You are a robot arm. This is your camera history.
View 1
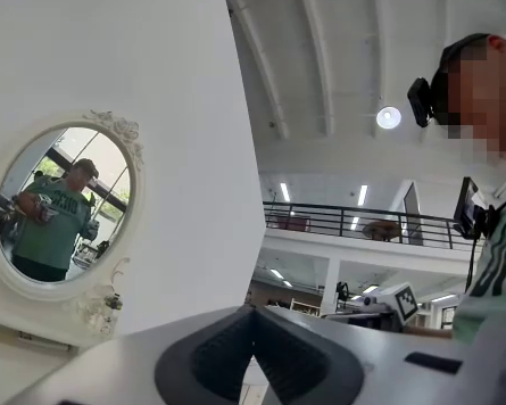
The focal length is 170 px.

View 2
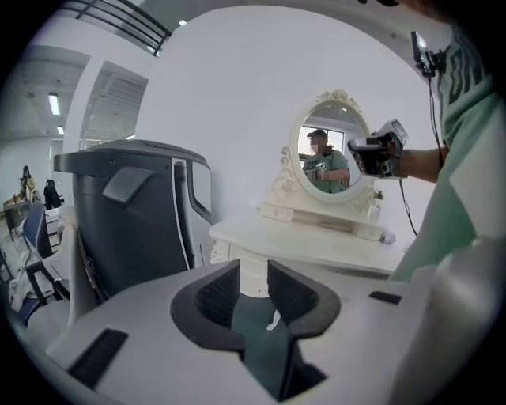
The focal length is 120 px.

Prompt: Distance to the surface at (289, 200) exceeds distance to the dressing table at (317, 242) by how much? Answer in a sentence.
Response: Measured from the camera, the surface at (289, 200) sits behind the dressing table at (317, 242) by 0.8 feet.

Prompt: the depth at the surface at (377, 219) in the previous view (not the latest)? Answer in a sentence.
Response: Relative to the camera, the surface at (377, 219) in the previous view (not the latest) sits at a depth of 11.9 feet.

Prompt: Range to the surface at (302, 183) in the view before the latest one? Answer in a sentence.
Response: Relative to the camera, the surface at (302, 183) in the view before the latest one sits at a depth of 19.4 feet.

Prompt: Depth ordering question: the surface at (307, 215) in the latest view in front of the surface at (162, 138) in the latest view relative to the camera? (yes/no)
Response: yes

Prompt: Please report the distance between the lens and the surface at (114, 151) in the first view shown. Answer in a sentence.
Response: The distance from the camera to the surface at (114, 151) in the first view shown is 1.8 feet.

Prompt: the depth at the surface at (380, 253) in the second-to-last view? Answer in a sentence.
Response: The depth of the surface at (380, 253) in the second-to-last view is 9.7 feet.

